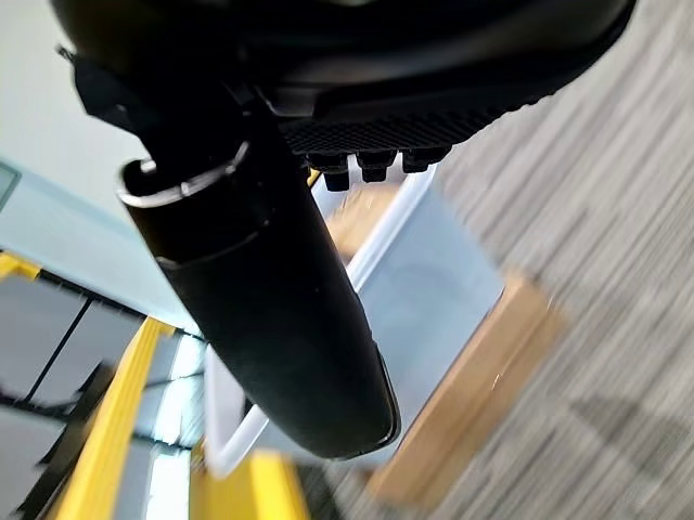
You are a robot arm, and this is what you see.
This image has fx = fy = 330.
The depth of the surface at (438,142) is 0.071 meters.
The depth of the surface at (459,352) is 0.563 meters.
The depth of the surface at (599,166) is 0.883 meters.
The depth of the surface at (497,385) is 0.613 meters.
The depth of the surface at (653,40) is 0.975 meters.
